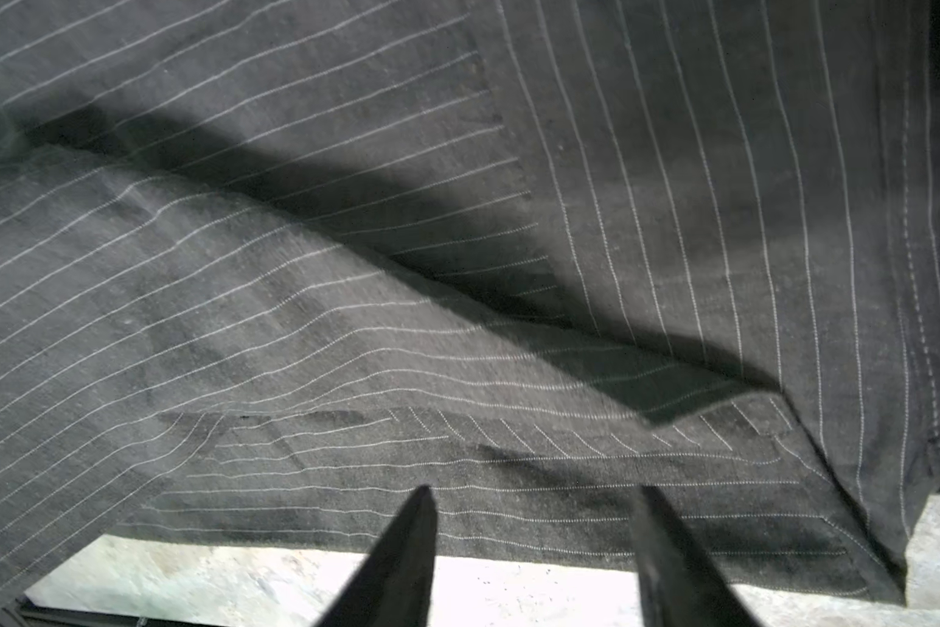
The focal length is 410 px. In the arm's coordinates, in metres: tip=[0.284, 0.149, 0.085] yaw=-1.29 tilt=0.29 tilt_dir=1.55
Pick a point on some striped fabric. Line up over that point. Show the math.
Striped fabric: pixel (530, 212)
Where the gripper would land: (568, 359)
Error right in the picture ≈ -0.018 m
Error up in the picture ≈ 0.046 m
Picture right, in the arm's axes = (cos(yaw), sin(yaw)) = (cos(-1.29), sin(-1.29)) = (0.277, -0.961)
Picture up, in the arm's axes = (-sin(yaw), cos(yaw)) = (0.961, 0.277)
Move = error right × picture right + error up × picture up = -0.018 × (0.277, -0.961) + 0.046 × (0.961, 0.277) = (0.039, 0.030) m
Goal = tip + move = (0.284, 0.149) + (0.039, 0.030) = (0.323, 0.179) m
Distance to move = √(0.039² + 0.030²) = 0.049 m
Lined up to begin with (within 0.02 m)? 0.049 ≥ 0.02, so no
